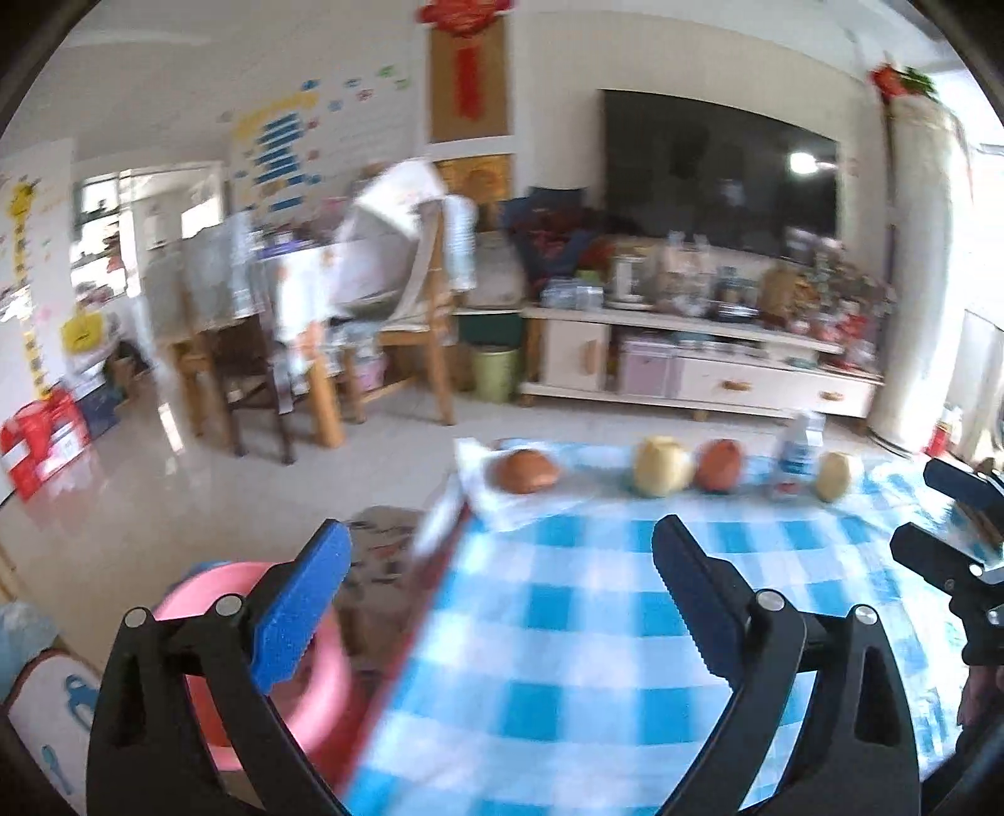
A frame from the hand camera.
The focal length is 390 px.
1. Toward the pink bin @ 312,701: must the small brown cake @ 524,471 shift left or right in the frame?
Left
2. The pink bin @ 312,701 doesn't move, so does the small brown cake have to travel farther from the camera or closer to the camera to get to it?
Closer
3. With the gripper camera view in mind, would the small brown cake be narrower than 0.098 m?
Yes
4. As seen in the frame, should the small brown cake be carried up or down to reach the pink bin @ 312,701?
Down
